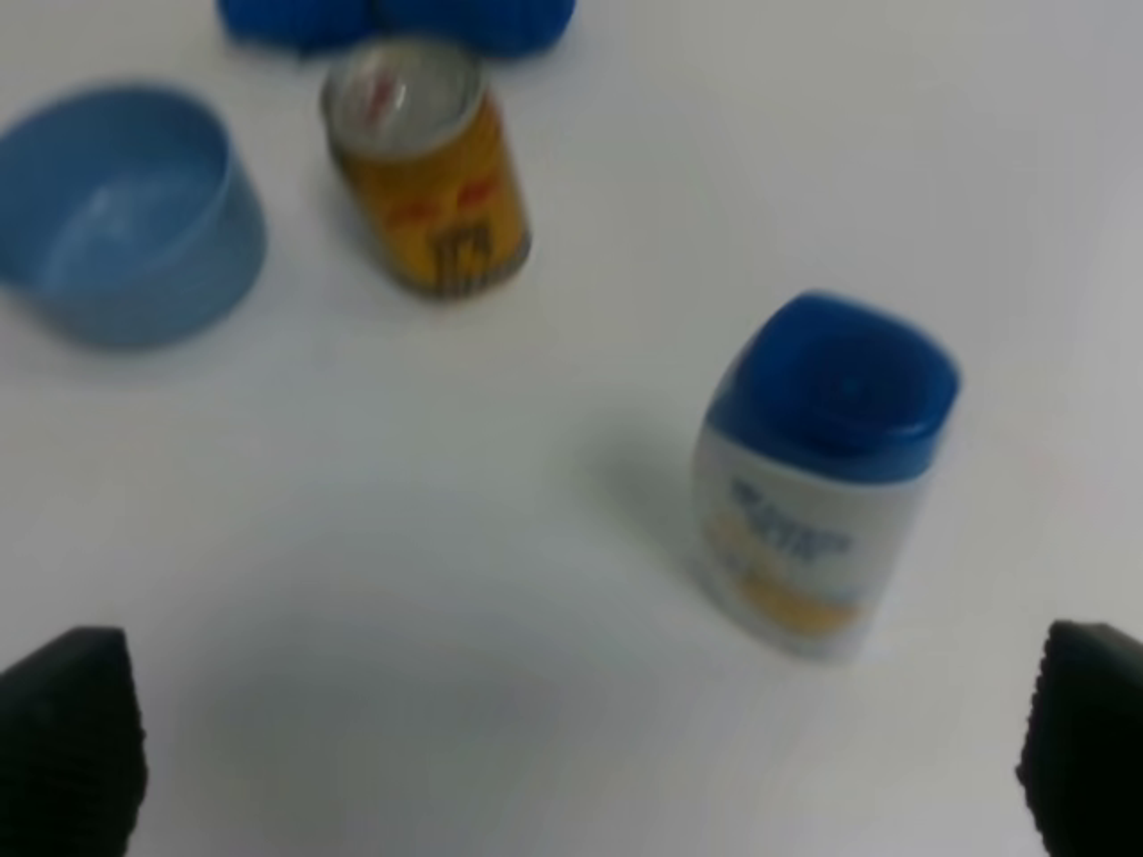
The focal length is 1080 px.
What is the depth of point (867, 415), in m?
0.225
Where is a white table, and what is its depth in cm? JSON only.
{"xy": [449, 591], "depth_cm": 38.8}
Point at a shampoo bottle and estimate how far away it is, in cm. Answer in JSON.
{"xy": [822, 472], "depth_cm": 23.9}
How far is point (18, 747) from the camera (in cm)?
9.2
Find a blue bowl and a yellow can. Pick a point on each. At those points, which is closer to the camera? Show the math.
Blue bowl: at (125, 213), depth ≈ 49.1 cm
Yellow can: at (425, 165), depth ≈ 38.5 cm
Comparison: 38.5 < 49.1
Closer to the camera: yellow can
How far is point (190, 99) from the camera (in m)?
0.447
